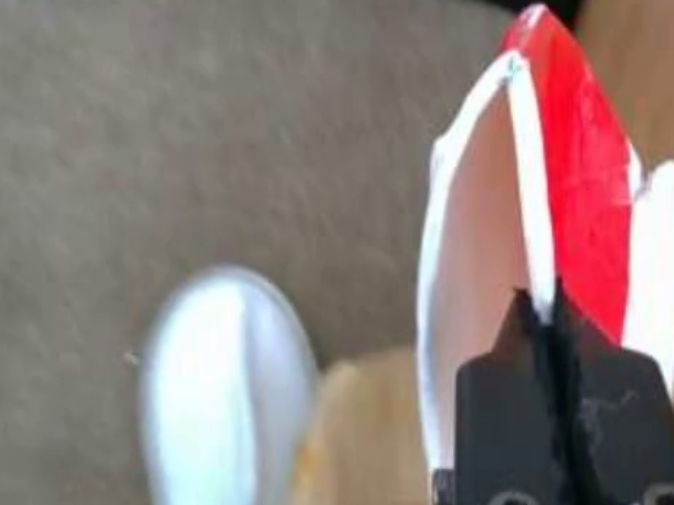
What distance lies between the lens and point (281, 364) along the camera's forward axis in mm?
483

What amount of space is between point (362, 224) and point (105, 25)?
227 mm

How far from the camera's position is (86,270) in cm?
53.0

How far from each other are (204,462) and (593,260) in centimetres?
36.2

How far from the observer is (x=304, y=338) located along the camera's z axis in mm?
502

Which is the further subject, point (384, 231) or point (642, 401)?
point (384, 231)

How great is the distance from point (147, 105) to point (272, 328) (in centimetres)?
17.6

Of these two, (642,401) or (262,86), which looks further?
(262,86)

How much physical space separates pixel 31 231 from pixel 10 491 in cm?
13.6

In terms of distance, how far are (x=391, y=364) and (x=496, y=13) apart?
0.308m

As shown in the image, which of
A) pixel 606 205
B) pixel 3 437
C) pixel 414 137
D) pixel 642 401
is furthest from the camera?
pixel 414 137

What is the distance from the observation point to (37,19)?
23.57 inches

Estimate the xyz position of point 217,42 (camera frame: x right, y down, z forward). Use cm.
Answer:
(-8.9, -12.2, 60.0)

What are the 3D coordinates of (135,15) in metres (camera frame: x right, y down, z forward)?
(-0.150, -0.136, 0.604)

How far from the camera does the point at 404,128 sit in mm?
582

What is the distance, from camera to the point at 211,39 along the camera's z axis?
1.968ft

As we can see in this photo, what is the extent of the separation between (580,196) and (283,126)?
449 millimetres

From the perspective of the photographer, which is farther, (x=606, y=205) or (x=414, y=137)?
(x=414, y=137)

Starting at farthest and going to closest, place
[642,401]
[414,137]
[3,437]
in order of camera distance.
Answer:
1. [414,137]
2. [3,437]
3. [642,401]

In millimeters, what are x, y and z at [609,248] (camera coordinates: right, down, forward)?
(56, -1, 141)

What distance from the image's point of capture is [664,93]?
1.168ft

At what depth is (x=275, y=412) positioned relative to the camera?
47.1cm

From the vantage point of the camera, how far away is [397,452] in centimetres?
40.9
